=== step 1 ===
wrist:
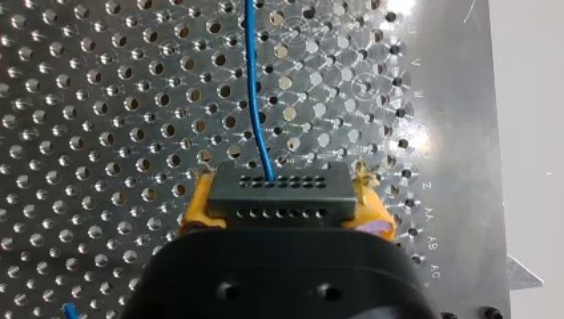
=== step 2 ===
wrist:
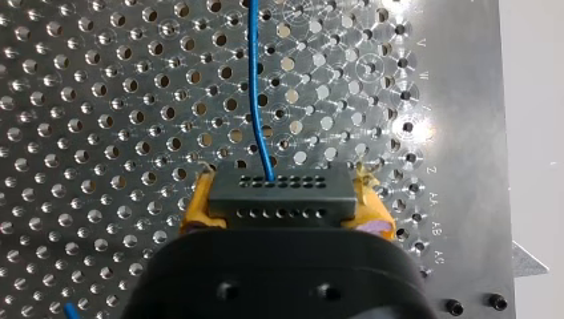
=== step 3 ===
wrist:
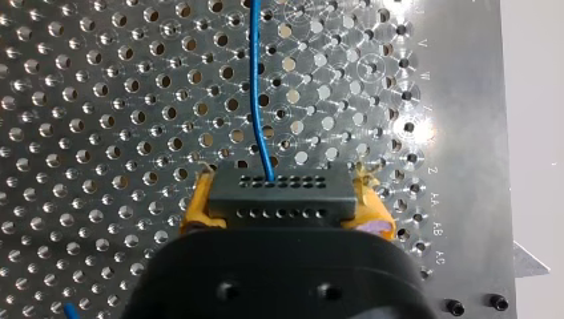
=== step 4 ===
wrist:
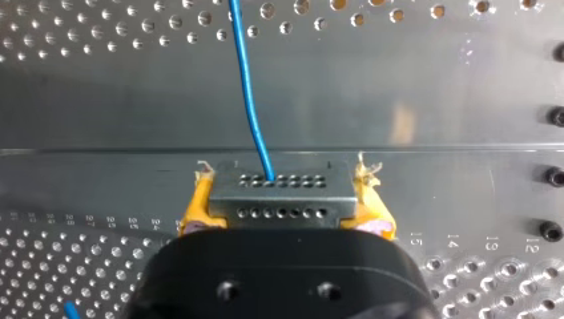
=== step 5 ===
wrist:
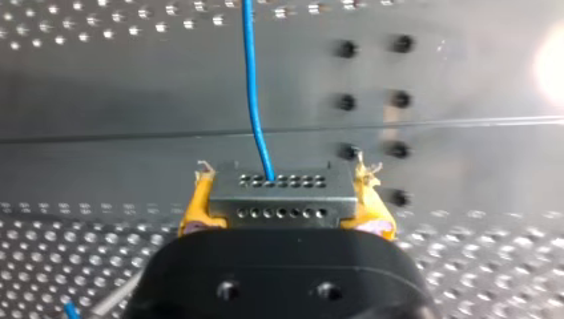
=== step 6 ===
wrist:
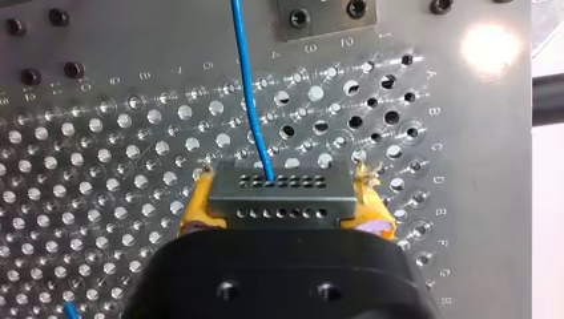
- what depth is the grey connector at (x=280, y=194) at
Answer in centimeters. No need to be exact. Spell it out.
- twelve centimetres
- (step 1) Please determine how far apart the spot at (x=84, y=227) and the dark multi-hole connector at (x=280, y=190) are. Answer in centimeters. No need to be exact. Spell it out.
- twenty centimetres
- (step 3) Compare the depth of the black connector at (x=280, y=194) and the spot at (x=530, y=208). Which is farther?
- the spot at (x=530, y=208)
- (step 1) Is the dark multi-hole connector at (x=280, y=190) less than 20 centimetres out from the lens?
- yep
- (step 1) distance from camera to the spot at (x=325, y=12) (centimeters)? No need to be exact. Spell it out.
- twenty-five centimetres
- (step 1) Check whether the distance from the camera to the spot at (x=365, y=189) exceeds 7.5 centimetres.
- yep
